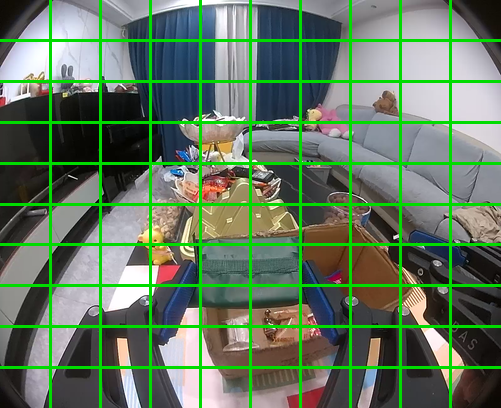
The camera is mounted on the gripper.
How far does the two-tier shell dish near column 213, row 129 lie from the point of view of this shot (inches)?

17.6

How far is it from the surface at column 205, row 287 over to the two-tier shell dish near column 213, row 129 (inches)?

16.9

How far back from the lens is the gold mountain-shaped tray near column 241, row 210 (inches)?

11.4

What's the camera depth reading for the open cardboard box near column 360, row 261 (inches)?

10.3

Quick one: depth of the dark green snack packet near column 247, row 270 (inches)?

4.5

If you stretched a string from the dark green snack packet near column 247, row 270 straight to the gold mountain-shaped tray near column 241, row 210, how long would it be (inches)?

7.1

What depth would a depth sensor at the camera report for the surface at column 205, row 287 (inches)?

4.3

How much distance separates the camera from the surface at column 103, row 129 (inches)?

43.2

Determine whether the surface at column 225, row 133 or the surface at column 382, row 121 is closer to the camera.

surface at column 225, row 133

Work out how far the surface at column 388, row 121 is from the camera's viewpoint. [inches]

55.7

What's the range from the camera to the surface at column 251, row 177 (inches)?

20.5

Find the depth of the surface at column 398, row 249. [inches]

4.3

